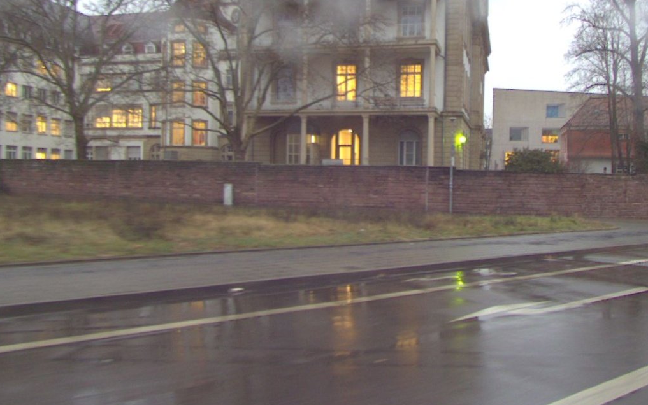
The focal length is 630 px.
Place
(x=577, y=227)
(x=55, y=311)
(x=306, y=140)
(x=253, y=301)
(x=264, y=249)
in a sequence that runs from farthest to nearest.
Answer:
(x=306, y=140), (x=577, y=227), (x=264, y=249), (x=253, y=301), (x=55, y=311)

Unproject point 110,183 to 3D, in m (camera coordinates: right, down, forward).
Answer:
(-12.61, -1.13, 37.63)

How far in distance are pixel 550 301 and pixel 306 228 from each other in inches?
337

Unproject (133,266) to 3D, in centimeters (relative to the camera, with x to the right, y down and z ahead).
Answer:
(-322, 105, 1080)

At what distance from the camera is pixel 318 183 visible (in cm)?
3338

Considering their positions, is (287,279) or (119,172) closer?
(287,279)

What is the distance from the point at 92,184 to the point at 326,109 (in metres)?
15.8

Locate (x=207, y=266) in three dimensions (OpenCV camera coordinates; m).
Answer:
(-2.00, 1.06, 10.94)

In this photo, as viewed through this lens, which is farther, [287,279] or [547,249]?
[547,249]

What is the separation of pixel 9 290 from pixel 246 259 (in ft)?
14.4

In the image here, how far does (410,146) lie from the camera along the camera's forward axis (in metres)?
45.4

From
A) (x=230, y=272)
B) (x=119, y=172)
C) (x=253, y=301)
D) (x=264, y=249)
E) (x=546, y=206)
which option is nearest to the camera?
(x=253, y=301)

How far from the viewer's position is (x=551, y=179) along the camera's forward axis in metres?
31.9

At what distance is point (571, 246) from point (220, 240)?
8.94 m

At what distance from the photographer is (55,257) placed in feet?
36.3

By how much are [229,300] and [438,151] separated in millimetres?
37128

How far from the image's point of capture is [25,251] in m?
11.1

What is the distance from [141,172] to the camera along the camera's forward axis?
3678cm

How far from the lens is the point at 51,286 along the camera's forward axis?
8.89 meters

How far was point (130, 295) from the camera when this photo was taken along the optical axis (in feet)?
28.7

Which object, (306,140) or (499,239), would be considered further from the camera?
(306,140)

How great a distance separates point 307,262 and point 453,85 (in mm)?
34529

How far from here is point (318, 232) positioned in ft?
53.4
